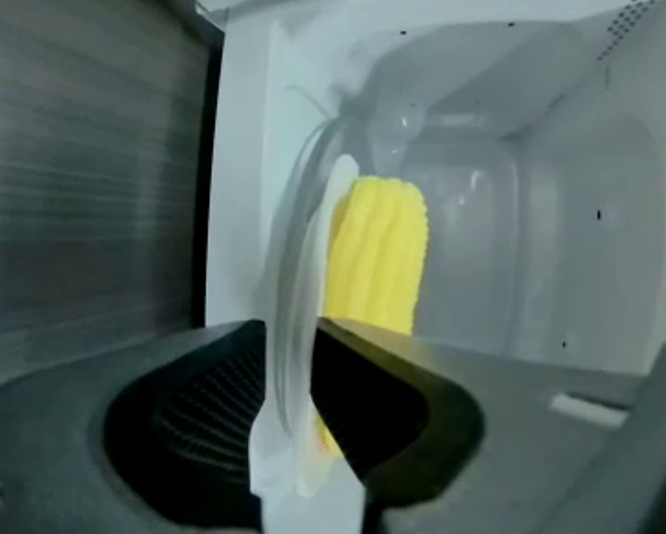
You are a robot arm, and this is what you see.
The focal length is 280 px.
Which sits further from the lens, the yellow corn seen at (374, 256) or the surface at (98, 194)?
Answer: yellow corn seen at (374, 256)
How far is the surface at (245, 183) away from the yellow corn seen at (374, 256), in centimetres? No need to be exact. Digits only.
Answer: 7
More than 4 cm between the camera and the surface at (135, 72)? Write 1 for yes and 0 for no.
Answer: 1
The surface at (470, 319) — depth, in centimetres? No need to be exact. Digits only.
Answer: 34
